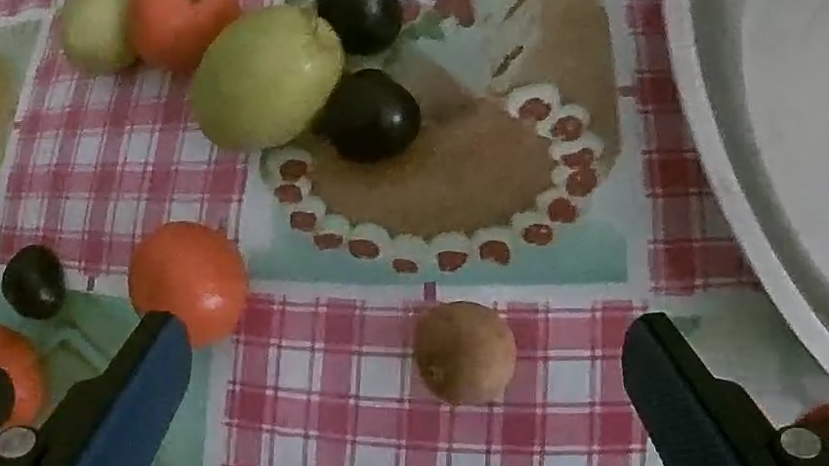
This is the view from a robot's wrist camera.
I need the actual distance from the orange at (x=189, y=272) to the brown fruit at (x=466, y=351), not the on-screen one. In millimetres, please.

77 millimetres

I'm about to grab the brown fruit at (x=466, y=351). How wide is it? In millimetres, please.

26 millimetres

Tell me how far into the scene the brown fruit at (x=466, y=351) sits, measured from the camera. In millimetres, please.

138 millimetres

